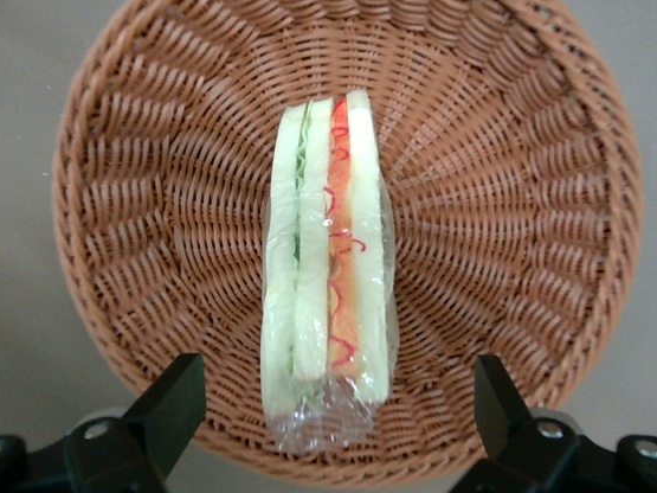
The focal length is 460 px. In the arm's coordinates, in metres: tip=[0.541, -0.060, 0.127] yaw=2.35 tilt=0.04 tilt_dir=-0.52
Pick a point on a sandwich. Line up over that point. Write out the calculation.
Sandwich: pixel (327, 269)
Where the gripper would land: (343, 359)
Gap right in the image ≈ -0.007 m
Gap up in the image ≈ 0.028 m
Image right, in the arm's axes = (cos(yaw), sin(yaw)) = (cos(2.35), sin(2.35)) = (-0.703, 0.711)
Image up, in the arm's axes = (-sin(yaw), cos(yaw)) = (-0.711, -0.703)
Move = gap right * image right + gap up * image up = -0.007 * (-0.703, 0.711) + 0.028 * (-0.711, -0.703) = (-0.015, -0.025) m
Target = tip + move = (0.541, -0.060) + (-0.015, -0.025) = (0.526, -0.085) m
Distance to move = sqrt((-0.015)^2 + (-0.025)^2) = 0.029 m
Lined up before moving (within 0.02 m)? 0.029 >= 0.02, so no
